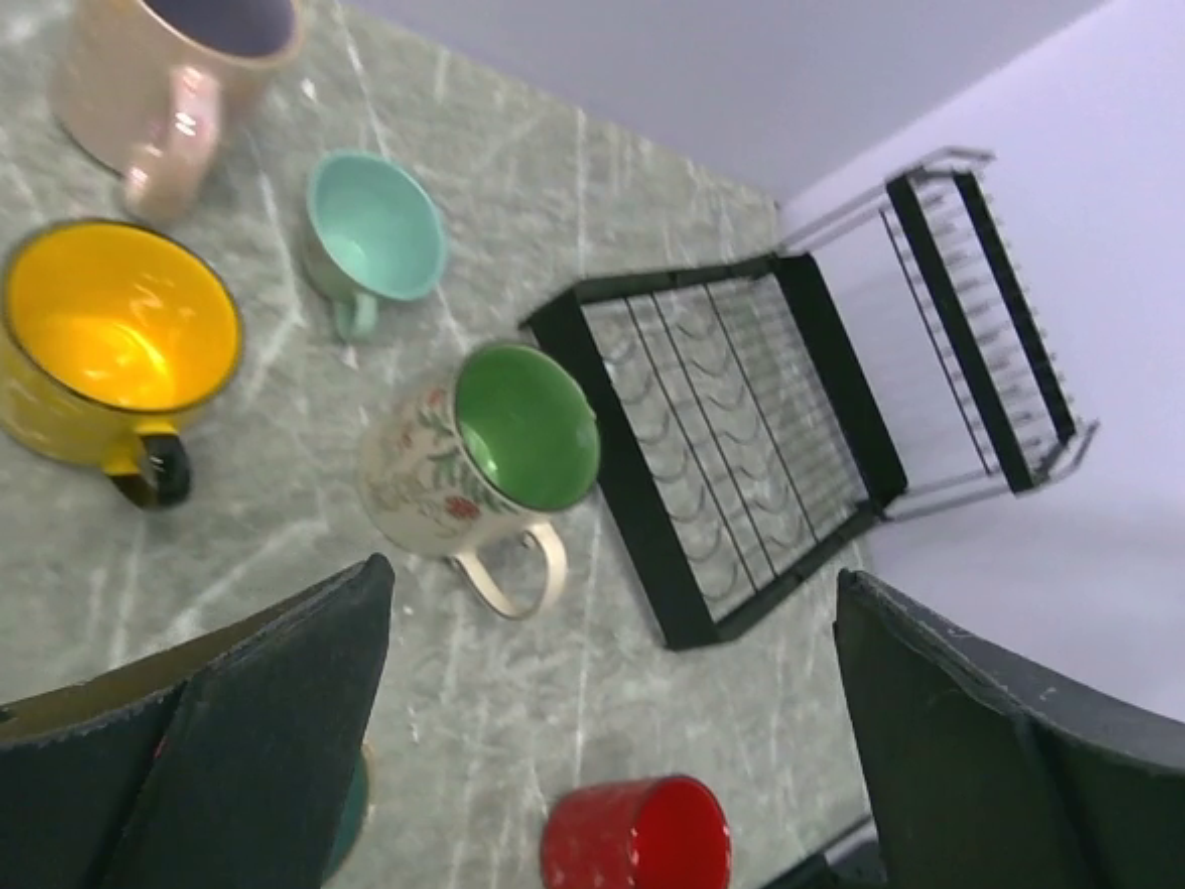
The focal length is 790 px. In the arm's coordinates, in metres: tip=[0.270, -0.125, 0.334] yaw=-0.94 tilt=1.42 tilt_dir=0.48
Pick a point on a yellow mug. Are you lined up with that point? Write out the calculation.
Yellow mug: at (123, 327)
Where the gripper would land if lowered vertically: (136, 755)
Gap right in the image ≈ -0.065 m
Gap up in the image ≈ 0.190 m
Image right, in the arm's axes = (cos(yaw), sin(yaw)) = (cos(-0.94), sin(-0.94)) = (0.590, -0.808)
Image up, in the arm's axes = (-sin(yaw), cos(yaw)) = (0.808, 0.590)
Move = gap right × image right + gap up × image up = -0.065 × (0.590, -0.808) + 0.190 × (0.808, 0.590) = (0.115, 0.165) m
New position = tip + move = (0.270, -0.125) + (0.115, 0.165) = (0.385, 0.040) m
Distance to move = √(0.115² + 0.165²) = 0.201 m
Lined up (within 0.02 m)? 0.201 ≥ 0.02, so no
